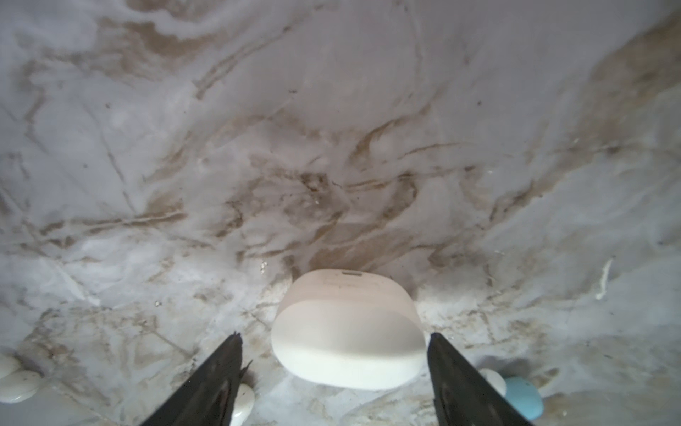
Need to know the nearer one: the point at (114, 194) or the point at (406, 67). the point at (406, 67)
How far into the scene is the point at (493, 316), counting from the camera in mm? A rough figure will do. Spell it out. one hundred eight millimetres
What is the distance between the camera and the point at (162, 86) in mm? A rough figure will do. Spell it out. eighty-eight millimetres
